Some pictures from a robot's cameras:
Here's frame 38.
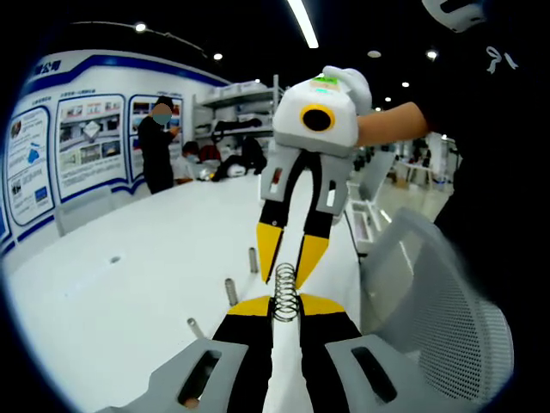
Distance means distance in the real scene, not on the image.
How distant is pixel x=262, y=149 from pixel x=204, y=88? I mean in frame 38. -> 1.72 m
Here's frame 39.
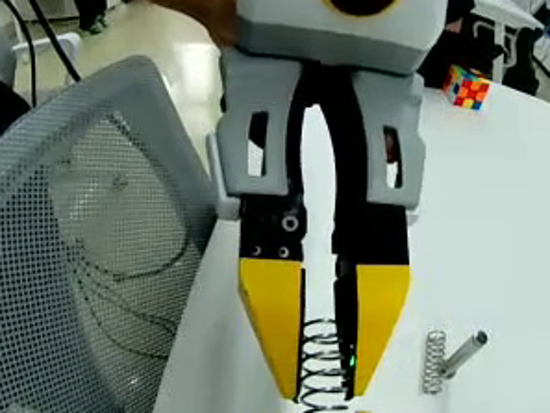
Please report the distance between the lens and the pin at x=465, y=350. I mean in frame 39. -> 0.24 m
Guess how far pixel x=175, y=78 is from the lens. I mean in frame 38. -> 1.86 m
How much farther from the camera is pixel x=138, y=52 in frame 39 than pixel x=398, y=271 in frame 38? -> 2.24 m
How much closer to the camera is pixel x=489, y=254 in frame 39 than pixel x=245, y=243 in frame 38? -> 0.12 m
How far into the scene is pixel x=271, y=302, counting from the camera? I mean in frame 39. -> 0.13 m
